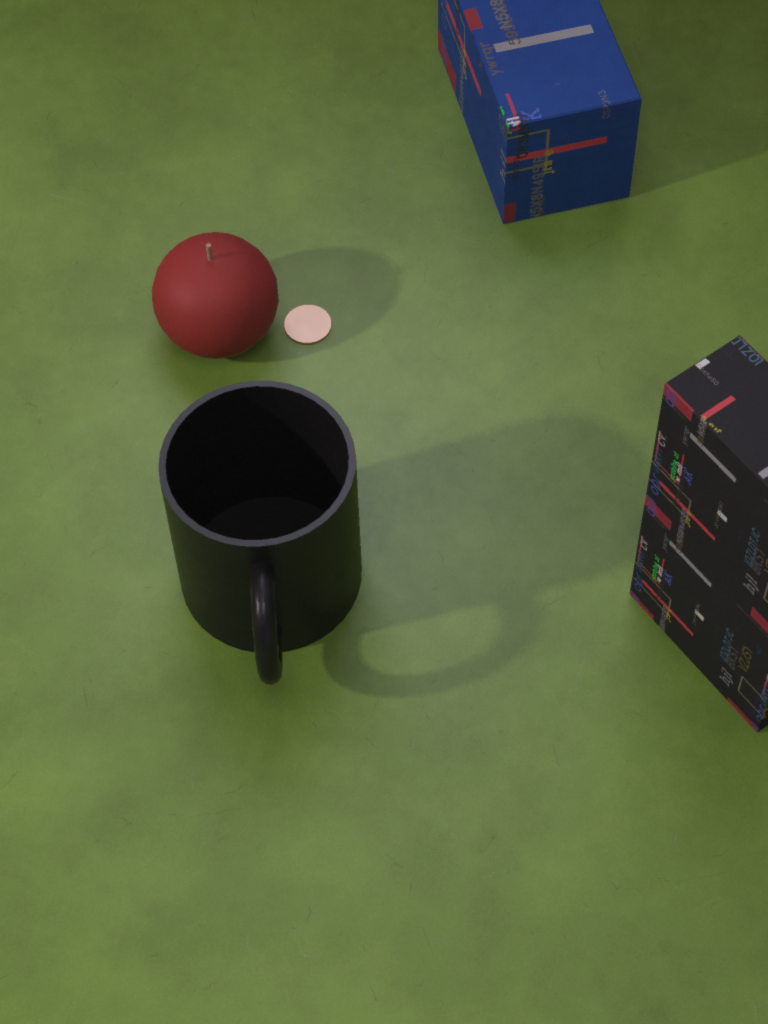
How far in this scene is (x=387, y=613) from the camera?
951 millimetres

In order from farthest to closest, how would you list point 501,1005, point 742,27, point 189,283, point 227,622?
point 742,27 → point 189,283 → point 227,622 → point 501,1005

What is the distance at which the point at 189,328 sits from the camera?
989 mm

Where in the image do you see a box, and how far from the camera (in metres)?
(542, 101), 1.011 metres

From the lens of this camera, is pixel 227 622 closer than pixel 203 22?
Yes

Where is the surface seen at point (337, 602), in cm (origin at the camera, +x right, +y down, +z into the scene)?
(-2.1, 4.0, 93.1)

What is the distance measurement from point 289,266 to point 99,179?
0.377 ft

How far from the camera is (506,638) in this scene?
943 mm

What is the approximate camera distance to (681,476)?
0.843m

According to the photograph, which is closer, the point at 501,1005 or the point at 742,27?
the point at 501,1005

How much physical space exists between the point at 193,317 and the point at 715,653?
28.8cm

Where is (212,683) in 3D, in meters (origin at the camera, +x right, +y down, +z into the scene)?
(-0.076, 0.076, 0.934)

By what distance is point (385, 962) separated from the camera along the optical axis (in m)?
0.866

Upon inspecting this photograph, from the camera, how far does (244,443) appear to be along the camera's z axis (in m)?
0.939

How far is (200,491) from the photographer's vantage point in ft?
3.108

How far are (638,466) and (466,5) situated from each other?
0.817 feet

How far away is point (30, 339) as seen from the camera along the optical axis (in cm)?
103.4

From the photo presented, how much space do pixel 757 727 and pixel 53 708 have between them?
308 mm
